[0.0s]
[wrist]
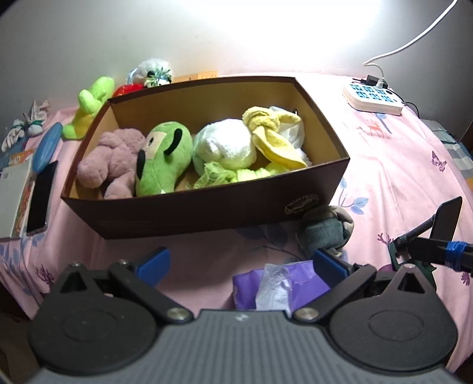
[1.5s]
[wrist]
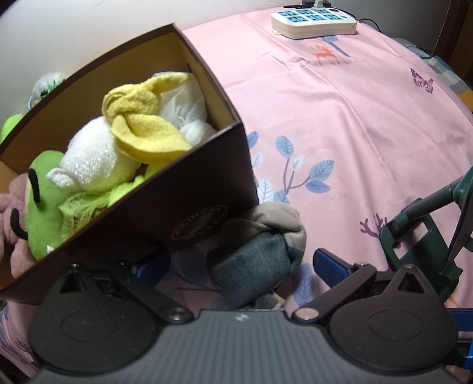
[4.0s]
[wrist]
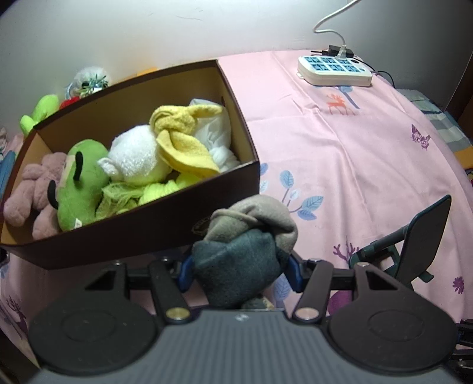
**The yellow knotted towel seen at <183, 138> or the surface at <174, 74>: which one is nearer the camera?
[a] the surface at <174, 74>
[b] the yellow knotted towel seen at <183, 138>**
[b] the yellow knotted towel seen at <183, 138>

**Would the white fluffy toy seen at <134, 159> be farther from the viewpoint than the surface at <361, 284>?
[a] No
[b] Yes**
[b] Yes

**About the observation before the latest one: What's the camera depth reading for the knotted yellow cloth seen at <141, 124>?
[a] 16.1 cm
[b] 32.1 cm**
[a] 16.1 cm

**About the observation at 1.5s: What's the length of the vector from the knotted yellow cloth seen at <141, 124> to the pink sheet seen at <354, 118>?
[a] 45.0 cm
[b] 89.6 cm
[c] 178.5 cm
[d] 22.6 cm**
[d] 22.6 cm

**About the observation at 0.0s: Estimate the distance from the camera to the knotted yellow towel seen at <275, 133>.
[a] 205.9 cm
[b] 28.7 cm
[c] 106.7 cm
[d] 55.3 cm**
[b] 28.7 cm

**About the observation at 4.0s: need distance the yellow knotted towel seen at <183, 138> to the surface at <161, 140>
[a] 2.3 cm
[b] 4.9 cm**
[a] 2.3 cm

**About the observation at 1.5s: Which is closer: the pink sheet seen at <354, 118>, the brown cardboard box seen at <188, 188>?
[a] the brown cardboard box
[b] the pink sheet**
[a] the brown cardboard box

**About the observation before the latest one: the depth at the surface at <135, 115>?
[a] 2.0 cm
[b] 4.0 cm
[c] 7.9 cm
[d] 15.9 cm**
[d] 15.9 cm

